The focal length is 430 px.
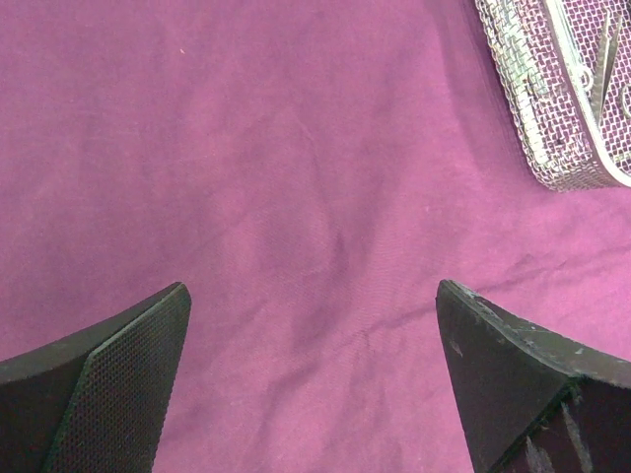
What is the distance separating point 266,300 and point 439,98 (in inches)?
7.38

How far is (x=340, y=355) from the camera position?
27.3cm

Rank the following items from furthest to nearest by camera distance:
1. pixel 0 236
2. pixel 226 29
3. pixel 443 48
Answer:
pixel 443 48
pixel 226 29
pixel 0 236

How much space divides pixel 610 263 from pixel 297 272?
241 millimetres

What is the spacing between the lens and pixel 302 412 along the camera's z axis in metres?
0.265

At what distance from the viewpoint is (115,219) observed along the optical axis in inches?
10.00

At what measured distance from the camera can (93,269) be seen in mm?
249

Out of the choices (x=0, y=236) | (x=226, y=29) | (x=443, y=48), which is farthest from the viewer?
(x=443, y=48)

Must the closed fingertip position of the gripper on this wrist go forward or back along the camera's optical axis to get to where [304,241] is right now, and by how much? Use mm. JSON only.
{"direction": "forward", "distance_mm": 126}

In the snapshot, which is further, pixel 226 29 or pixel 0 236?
pixel 226 29

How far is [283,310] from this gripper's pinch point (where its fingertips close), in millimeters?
124

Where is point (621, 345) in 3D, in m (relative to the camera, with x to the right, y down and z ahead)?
(0.229, 0.082, 0.317)

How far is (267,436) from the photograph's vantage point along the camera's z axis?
0.259 metres

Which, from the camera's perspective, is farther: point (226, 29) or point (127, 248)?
point (226, 29)

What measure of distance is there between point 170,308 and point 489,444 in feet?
0.309

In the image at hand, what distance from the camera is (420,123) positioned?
0.301m

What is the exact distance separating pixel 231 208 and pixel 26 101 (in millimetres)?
136

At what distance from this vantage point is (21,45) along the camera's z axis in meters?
0.253

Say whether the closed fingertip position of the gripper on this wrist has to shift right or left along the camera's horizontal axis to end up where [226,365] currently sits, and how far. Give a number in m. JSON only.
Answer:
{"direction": "left", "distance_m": 0.053}

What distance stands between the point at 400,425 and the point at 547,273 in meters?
0.153

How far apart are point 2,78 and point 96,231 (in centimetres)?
10.7

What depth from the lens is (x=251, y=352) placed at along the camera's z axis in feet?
0.861

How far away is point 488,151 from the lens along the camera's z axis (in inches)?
12.19

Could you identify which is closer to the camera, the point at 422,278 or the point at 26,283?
the point at 26,283

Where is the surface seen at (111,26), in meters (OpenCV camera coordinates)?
(-0.128, -0.132, 0.264)

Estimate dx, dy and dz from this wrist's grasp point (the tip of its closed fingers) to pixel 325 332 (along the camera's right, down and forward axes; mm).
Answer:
(8, 42, 124)

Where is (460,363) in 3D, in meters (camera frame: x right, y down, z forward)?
(0.043, 0.037, 0.125)
